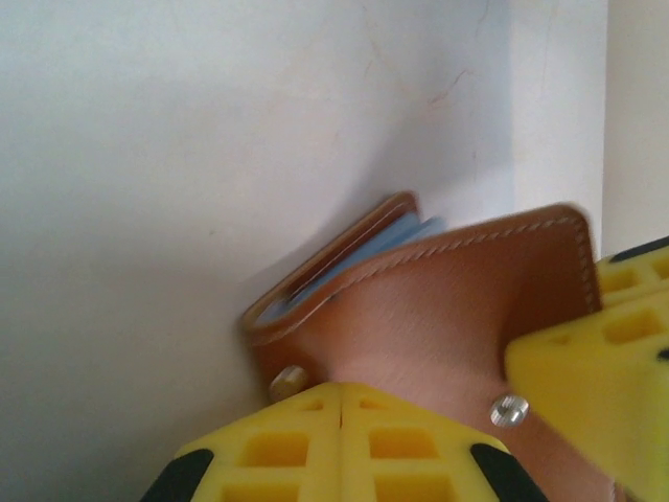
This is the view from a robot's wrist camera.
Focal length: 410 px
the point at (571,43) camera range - 0.330 m
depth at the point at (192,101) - 0.075 m
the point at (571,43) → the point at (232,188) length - 0.360 m
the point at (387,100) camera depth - 0.125 m
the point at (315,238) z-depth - 0.104 m
